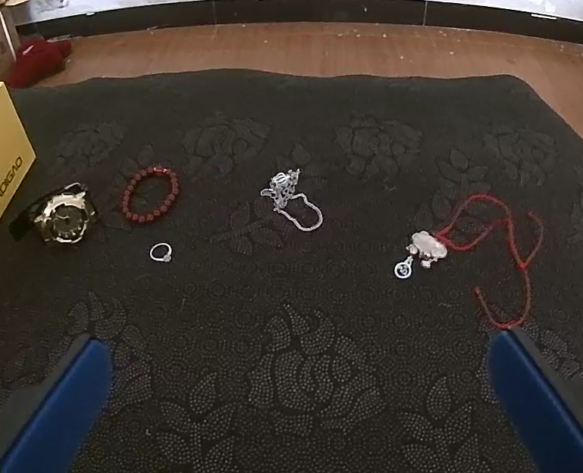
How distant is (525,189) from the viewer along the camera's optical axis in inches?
16.86

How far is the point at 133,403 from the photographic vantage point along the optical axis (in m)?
0.309

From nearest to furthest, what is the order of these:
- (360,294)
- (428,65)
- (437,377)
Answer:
(437,377) → (360,294) → (428,65)

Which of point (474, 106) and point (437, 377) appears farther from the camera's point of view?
point (474, 106)

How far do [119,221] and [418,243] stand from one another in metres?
0.274

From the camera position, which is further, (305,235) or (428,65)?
(428,65)

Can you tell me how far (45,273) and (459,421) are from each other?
0.364 metres

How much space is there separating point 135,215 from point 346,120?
249 millimetres

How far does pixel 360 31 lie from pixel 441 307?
1461 mm

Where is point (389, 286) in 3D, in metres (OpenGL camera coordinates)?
(0.078, -0.040, -0.366)

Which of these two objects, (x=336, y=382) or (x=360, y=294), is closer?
(x=336, y=382)

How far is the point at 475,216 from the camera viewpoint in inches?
16.12

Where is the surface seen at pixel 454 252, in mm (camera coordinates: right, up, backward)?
(141, -15, -385)

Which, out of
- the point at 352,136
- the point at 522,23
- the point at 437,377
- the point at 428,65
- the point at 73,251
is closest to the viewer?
the point at 437,377

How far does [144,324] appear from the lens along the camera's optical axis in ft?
1.151

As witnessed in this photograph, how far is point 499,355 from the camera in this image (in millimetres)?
105

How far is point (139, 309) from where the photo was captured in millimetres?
359

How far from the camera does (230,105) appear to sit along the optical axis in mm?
528

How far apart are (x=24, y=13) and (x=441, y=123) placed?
6.160 feet

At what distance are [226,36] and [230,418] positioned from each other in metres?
1.546

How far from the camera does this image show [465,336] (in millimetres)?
333

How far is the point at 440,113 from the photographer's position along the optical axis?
1.674 ft

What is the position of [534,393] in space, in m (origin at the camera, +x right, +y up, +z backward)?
(0.052, -0.035, -0.087)
